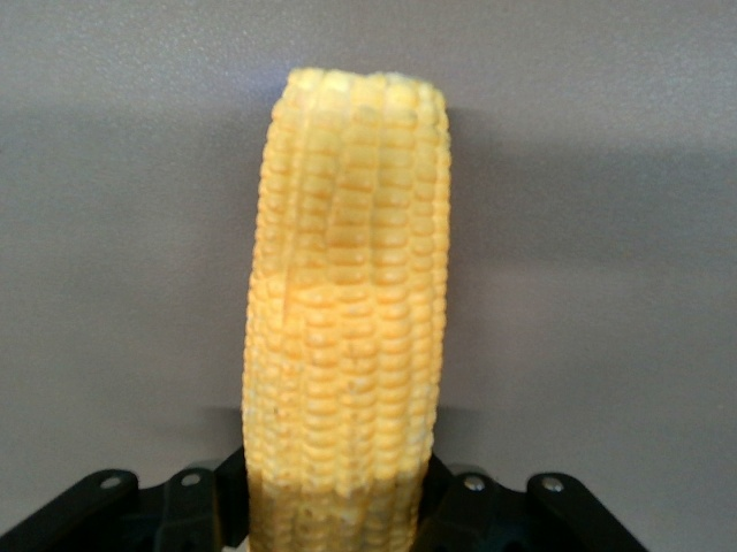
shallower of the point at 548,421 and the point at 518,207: point at 518,207
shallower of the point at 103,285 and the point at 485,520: point at 485,520
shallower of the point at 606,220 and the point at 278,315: point at 278,315
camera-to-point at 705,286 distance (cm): 12.8
